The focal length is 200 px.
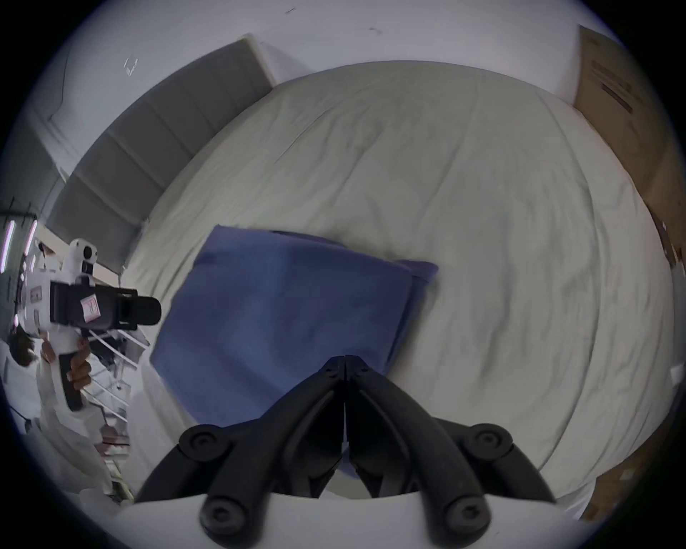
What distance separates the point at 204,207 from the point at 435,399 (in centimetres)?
41.9

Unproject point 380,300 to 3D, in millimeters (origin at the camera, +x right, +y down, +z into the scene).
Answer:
(32, 22, 167)

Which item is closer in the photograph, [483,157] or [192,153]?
[483,157]

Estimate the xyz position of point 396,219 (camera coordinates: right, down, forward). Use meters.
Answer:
(0.051, -0.052, 0.185)

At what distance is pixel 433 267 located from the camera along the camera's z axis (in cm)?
15.5

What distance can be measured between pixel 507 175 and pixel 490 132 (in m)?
0.111

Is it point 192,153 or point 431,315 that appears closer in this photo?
point 431,315

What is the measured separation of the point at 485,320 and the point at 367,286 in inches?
4.04

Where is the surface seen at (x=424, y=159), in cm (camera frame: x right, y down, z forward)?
(9.9, -13.9, 20.8)

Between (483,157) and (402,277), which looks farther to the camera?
(483,157)

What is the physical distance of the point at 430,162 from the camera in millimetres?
204

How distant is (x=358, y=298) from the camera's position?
17.6cm

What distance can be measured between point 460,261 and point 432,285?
3.4cm

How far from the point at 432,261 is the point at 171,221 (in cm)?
49.3

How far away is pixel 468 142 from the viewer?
0.205m

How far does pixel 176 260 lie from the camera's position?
262mm

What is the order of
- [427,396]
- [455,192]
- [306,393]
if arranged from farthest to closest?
[455,192] > [427,396] > [306,393]

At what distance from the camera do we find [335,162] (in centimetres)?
24.3

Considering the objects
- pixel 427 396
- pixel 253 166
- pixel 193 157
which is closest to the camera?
pixel 427 396

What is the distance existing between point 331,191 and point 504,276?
0.198m

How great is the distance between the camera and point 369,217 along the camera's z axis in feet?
0.636

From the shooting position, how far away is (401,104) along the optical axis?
0.929ft

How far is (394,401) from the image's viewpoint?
2.49 inches
